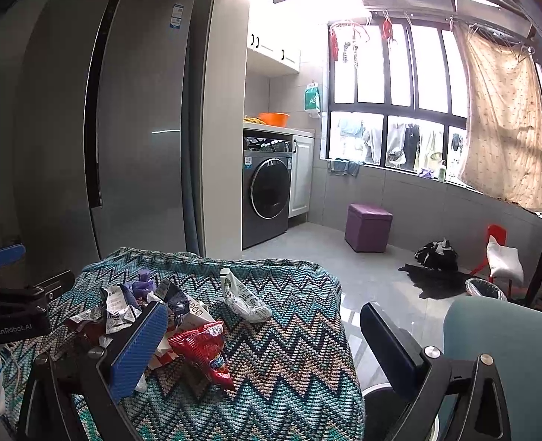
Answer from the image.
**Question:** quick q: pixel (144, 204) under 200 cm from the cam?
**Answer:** Yes.

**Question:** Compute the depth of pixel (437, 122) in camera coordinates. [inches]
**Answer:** 62 in.

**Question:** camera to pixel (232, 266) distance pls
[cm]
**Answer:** 50 cm.

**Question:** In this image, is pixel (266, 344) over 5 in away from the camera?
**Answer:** Yes.

